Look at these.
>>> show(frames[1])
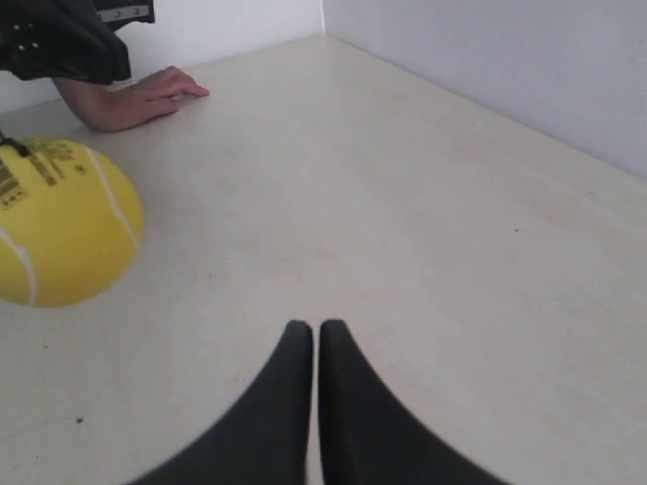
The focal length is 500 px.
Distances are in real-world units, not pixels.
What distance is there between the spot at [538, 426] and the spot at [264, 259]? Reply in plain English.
Somewhere around 0.231 meters.
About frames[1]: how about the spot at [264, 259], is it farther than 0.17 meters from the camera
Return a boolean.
true
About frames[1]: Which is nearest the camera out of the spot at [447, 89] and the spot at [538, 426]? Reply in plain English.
I'd say the spot at [538, 426].
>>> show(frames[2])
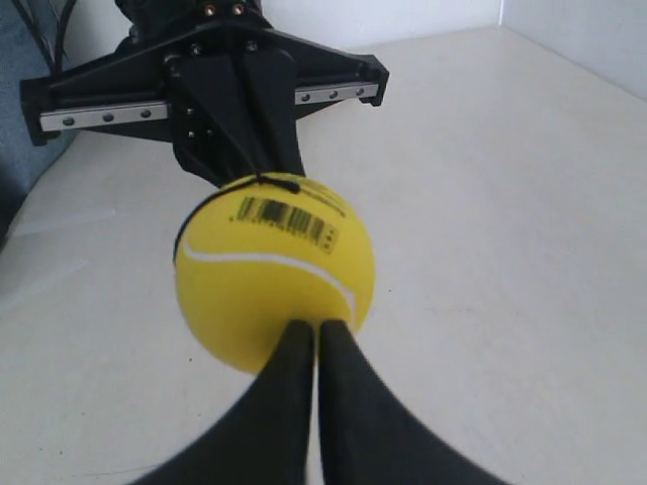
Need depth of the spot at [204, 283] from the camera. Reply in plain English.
Depth: 0.118 meters.
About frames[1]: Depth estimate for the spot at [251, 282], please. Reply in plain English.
That's 0.391 meters.
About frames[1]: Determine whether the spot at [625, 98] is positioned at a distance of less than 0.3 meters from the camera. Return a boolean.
false
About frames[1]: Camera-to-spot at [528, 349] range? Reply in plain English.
Looks like 0.313 meters.
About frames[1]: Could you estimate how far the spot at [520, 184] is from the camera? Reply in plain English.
Looks like 0.466 meters.
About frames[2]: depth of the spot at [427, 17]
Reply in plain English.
About 0.806 meters.
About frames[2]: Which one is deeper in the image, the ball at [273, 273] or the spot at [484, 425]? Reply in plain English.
The more distant is the spot at [484, 425].
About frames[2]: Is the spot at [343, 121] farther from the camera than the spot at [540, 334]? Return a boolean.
true
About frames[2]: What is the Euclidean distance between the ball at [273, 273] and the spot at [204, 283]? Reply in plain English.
Estimated: 0.017 meters.
